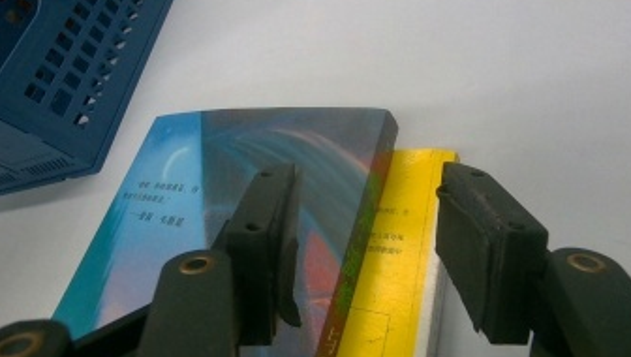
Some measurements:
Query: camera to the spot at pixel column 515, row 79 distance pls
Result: 18.6 centimetres
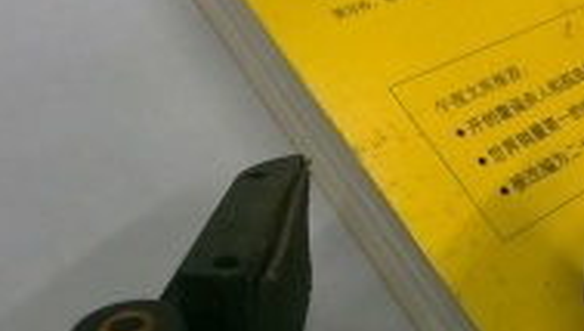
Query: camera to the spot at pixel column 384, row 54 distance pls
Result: 12.3 centimetres
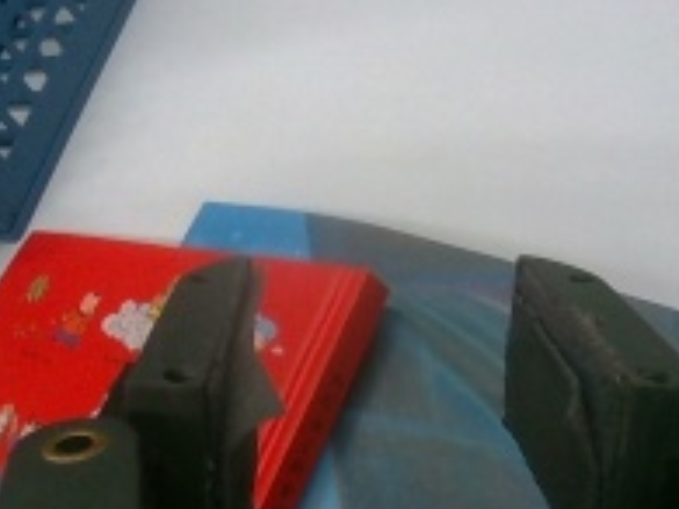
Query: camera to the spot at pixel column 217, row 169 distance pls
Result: 31.1 centimetres
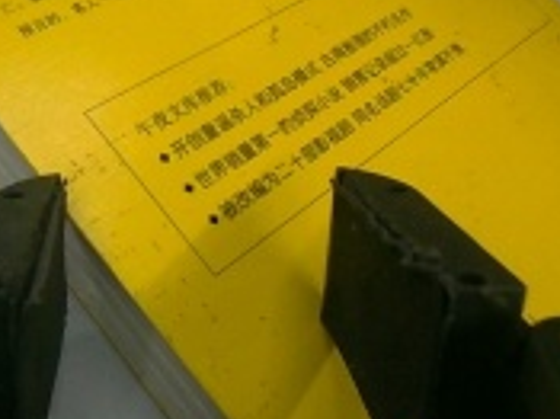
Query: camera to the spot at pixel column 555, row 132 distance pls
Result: 16.8 centimetres
